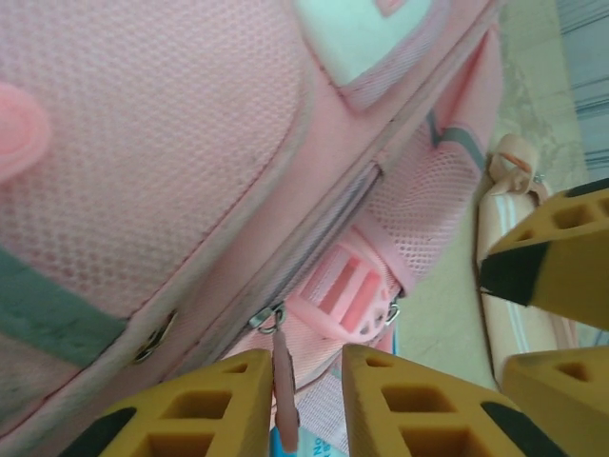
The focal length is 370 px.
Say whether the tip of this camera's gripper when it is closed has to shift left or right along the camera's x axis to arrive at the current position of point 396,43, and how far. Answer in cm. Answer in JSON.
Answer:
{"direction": "right", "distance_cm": 2.2}

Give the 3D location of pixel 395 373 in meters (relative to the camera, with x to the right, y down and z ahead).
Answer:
(0.019, 0.029, 0.074)

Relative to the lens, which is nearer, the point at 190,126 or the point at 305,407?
the point at 190,126

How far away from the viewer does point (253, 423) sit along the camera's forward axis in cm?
6.6

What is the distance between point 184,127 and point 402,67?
0.062 meters

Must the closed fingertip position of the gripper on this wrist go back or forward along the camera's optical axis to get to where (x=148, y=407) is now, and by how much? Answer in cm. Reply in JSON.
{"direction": "back", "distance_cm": 2.8}

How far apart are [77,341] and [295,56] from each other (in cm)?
6.8

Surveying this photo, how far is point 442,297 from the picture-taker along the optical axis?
0.250 meters

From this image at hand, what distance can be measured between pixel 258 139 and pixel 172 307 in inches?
1.44

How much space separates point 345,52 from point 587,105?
590mm

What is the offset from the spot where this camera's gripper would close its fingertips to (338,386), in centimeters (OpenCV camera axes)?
(1.4, 3.5, 7.0)

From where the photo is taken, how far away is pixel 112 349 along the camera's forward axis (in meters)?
0.063

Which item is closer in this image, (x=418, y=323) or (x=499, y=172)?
(x=418, y=323)

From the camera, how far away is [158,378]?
0.080 meters

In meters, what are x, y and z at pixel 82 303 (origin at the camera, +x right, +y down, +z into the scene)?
(-0.035, 0.012, 0.060)

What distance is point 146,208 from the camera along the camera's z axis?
6.5cm

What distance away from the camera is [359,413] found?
0.068 m

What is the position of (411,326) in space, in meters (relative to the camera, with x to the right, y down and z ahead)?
(0.067, 0.059, 0.227)

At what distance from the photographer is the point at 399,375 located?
74mm

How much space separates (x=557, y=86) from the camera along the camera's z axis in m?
0.432

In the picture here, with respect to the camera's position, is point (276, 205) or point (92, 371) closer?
point (92, 371)

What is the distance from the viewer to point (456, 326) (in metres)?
0.259

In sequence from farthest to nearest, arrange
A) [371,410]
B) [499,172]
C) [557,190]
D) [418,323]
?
[557,190], [499,172], [418,323], [371,410]

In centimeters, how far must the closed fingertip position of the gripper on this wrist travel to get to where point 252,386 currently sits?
2.5

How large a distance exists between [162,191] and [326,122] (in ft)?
0.141

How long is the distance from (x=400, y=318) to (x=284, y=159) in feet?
0.554

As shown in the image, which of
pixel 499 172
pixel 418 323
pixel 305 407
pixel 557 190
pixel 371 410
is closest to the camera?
pixel 371 410
